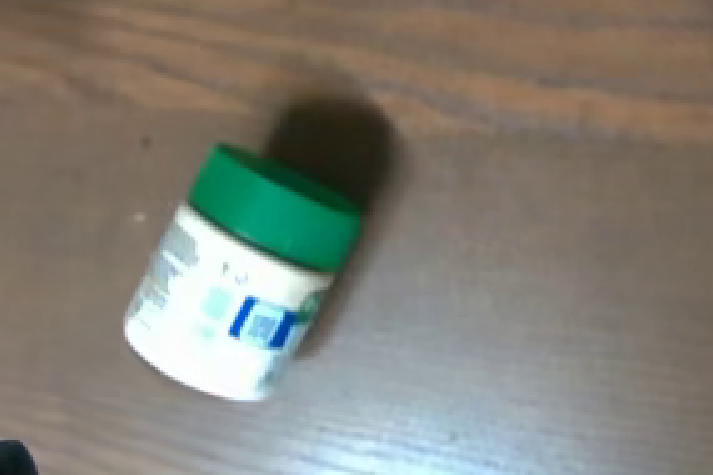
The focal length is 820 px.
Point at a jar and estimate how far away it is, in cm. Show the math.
Pixel: (258, 241)
Opposite edges: (164, 240), (314, 315)
Span in pixels = √((314 - 164)² + (315 - 240)²) = 168 px
True span ≈ 6.2 cm
Distance from the camera = focal length × true span / span in pixels = 820 × 6.2 / 168 = 30.3 cm
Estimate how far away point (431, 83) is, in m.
0.346
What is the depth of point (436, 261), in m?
0.342
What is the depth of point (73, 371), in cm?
37.8
